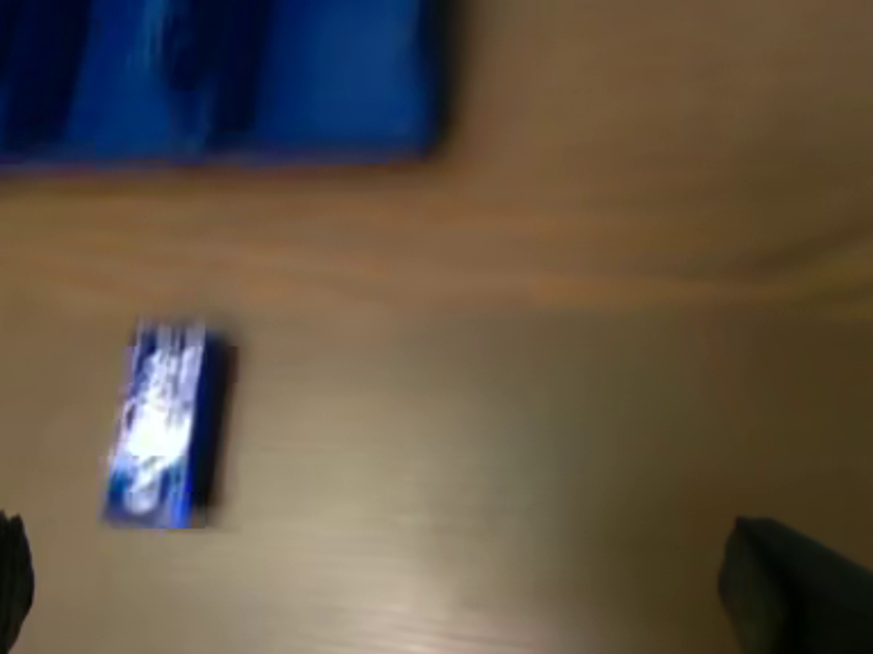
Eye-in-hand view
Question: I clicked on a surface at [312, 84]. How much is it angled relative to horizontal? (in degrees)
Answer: 2 degrees

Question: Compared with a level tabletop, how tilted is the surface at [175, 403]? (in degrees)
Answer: 2 degrees

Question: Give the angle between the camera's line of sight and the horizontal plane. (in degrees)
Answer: 74 degrees

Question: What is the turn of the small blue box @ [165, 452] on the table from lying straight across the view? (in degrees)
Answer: 86 degrees

